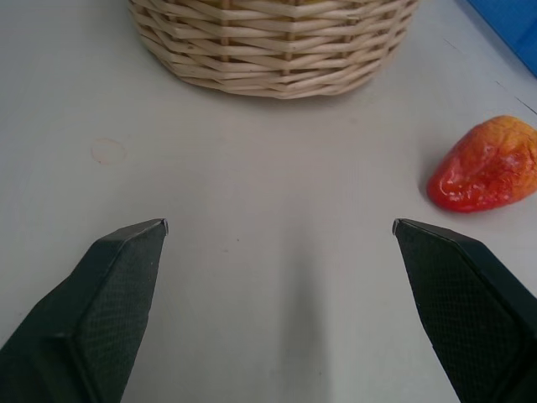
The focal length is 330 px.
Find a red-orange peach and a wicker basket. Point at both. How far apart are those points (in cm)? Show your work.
Red-orange peach: at (487, 167), depth ≈ 18.2 cm
Wicker basket: at (273, 46), depth ≈ 16.9 cm
Offset in the image plane ≈ 13.4 cm
Depth offset = 18.2 − 16.9 = 1.3 cm
Straight-line distance = √(offset in the image plane² + depth offset²) = √(13.4² + 1.3²) = 13.5 cm
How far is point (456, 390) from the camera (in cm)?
7.0
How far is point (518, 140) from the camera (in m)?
0.179
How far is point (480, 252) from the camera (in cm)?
7.1
